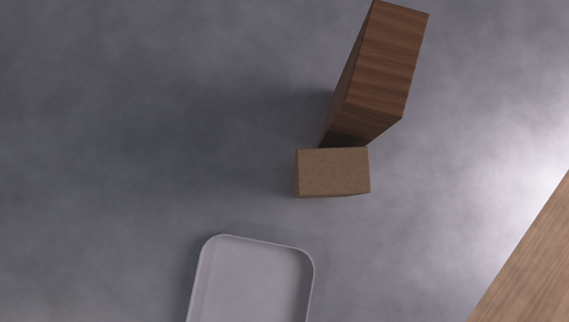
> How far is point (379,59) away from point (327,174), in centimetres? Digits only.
10
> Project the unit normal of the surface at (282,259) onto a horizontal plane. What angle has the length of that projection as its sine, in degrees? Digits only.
0
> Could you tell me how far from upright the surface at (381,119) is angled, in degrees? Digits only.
0
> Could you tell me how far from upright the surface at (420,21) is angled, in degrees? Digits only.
90
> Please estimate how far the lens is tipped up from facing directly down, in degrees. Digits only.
7
